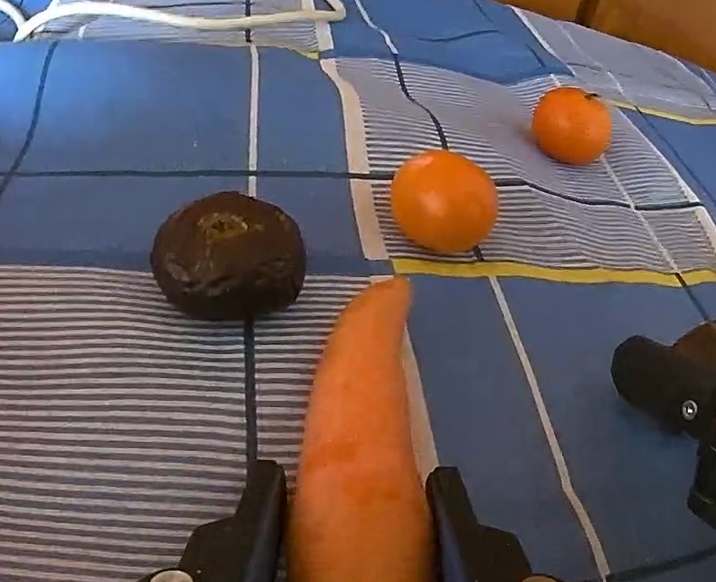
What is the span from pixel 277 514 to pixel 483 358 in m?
0.081

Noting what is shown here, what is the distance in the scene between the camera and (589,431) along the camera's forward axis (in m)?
0.146

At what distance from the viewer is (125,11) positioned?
0.761 ft

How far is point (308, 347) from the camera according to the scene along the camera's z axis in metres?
0.151

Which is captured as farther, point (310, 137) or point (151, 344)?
point (310, 137)

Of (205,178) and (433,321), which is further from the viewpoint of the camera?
(205,178)

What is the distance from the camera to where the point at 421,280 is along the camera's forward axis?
178mm

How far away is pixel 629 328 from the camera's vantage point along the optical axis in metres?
0.179

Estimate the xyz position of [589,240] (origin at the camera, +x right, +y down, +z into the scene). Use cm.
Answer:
(9.3, -2.1, 21.1)

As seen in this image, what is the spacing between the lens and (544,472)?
0.442 ft

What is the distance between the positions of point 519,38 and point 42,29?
299 mm

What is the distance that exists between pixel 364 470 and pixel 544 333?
3.49 inches

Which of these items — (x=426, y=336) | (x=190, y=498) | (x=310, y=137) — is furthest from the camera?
(x=310, y=137)

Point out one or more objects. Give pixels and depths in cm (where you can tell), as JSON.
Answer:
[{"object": "carrot", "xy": [363, 483], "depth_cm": 10.5}, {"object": "dark round beet-like root", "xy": [228, 269], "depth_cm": 14.3}, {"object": "white power cable", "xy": [176, 14]}, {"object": "blue checked bedspread", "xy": [66, 428], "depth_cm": 12.0}]

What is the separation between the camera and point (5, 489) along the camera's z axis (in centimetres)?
10.4

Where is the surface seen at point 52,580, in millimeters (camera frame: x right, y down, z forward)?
(-64, 60, 93)

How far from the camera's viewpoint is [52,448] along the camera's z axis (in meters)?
0.115

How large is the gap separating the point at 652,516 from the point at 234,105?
0.212m
